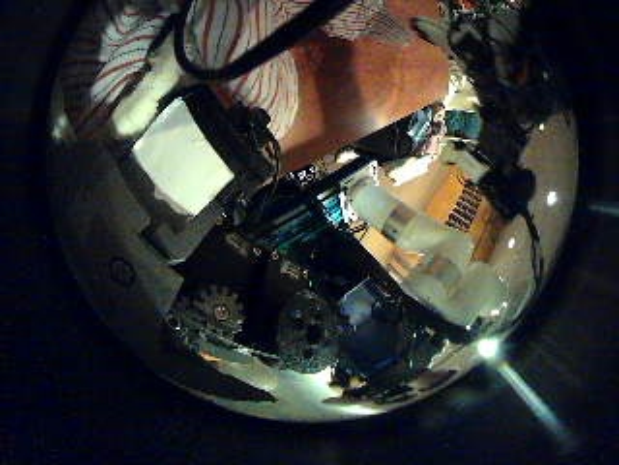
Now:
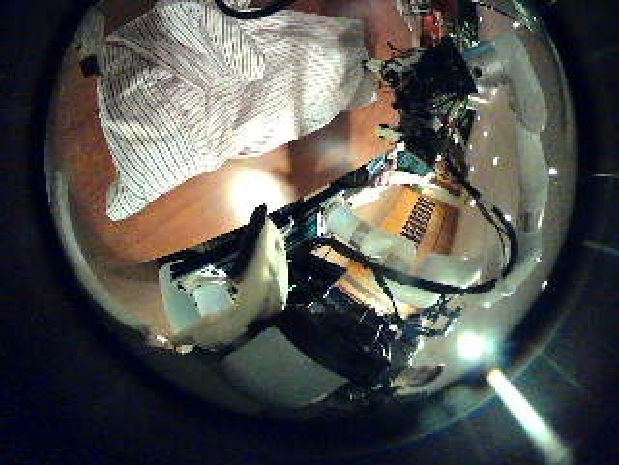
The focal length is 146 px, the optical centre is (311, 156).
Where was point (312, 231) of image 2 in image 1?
[335, 216]
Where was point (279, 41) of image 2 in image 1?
out of view
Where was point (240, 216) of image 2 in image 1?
[201, 199]
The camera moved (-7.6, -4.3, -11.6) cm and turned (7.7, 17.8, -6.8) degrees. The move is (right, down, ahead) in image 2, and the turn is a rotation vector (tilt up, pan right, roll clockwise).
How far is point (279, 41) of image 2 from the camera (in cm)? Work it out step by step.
Same point in image 1: out of view, so can't triangulate
Depth ≈ 14.4 cm
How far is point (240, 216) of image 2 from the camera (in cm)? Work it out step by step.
Same point in image 1: (201, 199)
Lens distortion: too large to triangulate
Depth ≈ 21.6 cm
